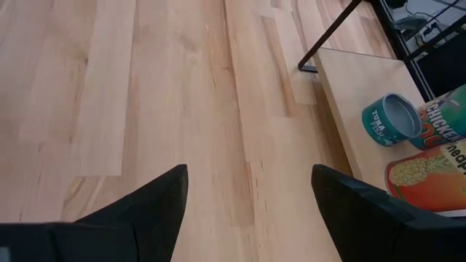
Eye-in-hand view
Question: what sideways move puts the gripper in line with the pineapple can at <424, 177>?
[1] left by 7.7 inches
[2] right by 7.7 inches
Answer: [2] right by 7.7 inches

Question: if the hand moves 3 inches straight ahead, does it still fall short of the pineapple can at <424, 177>
[1] Yes
[2] No
Answer: [1] Yes

Question: Where's the pale wooden board at <99, 133> relative to the claw, left or right?
[1] right
[2] left
Answer: [2] left

Question: In the robot's wrist image, does the tool tip move up or down to aim at the pineapple can at <424, 177>?
[1] down
[2] up
Answer: [1] down

Question: how far do the fingers have to go forward to get to the pale wooden board at <99, 133>
[1] 5.4 inches
[2] 10.3 inches
[3] 2.8 inches
[4] 19.6 inches
Answer: [1] 5.4 inches

